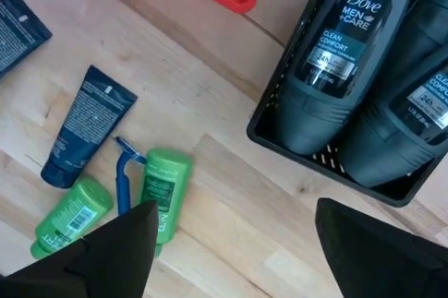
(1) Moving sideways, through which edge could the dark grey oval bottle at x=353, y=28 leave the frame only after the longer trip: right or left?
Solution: left
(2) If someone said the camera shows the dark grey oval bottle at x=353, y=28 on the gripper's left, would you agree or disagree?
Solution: disagree
